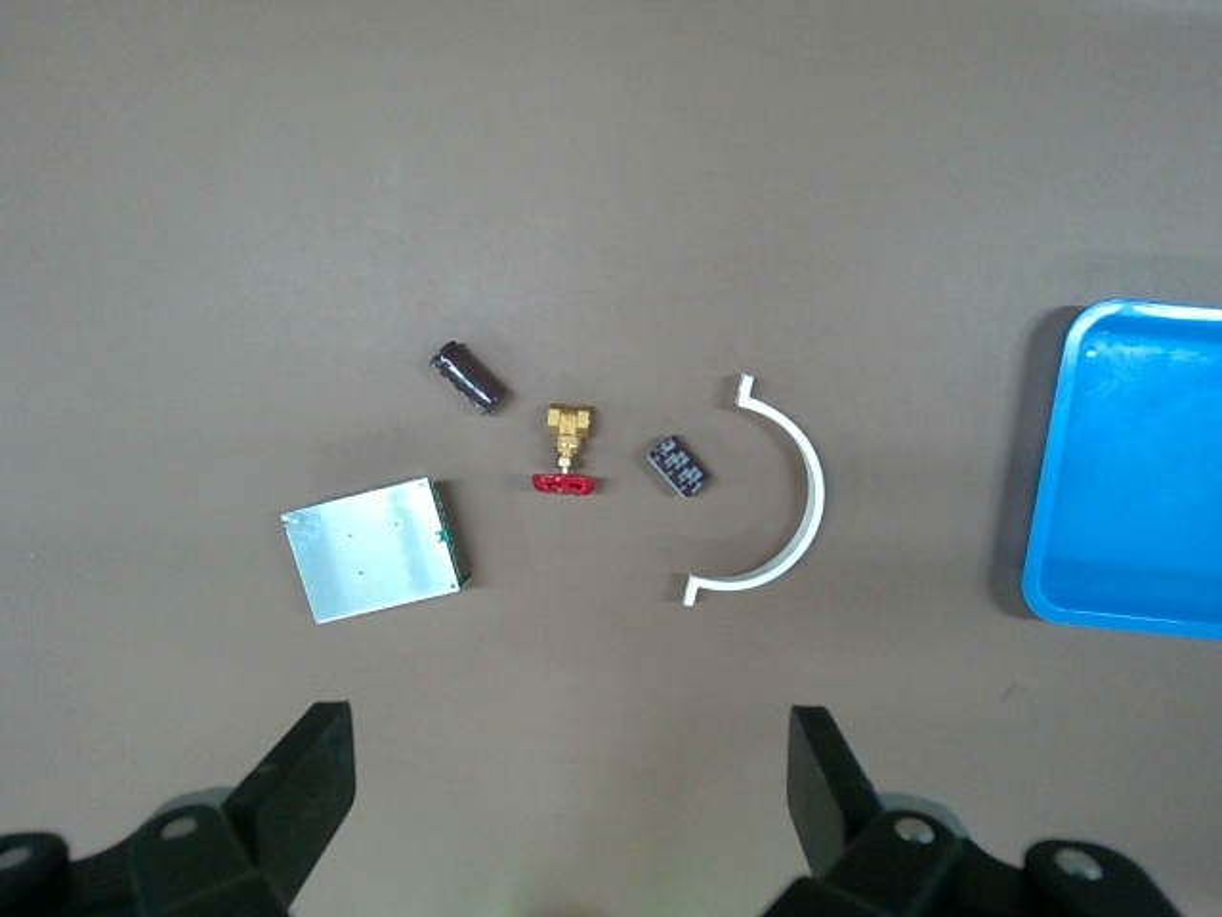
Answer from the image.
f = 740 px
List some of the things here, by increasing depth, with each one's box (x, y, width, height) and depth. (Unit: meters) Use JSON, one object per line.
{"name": "black cylindrical capacitor", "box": [430, 340, 78, 75], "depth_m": 0.600}
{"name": "brass valve", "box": [548, 403, 44, 71], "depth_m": 0.605}
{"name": "white curved handle", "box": [684, 374, 141, 232], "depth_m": 0.609}
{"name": "black rectangular component", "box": [647, 436, 63, 61], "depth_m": 0.609}
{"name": "silver metal box", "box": [283, 478, 185, 145], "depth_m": 0.611}
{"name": "blue plastic tray", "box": [1023, 300, 199, 338], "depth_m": 0.616}

